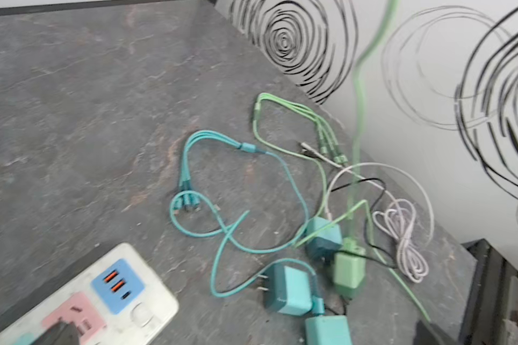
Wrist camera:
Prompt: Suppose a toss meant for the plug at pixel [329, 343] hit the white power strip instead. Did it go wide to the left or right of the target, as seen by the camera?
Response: Left.

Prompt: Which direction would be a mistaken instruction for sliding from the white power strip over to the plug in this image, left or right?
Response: Left.

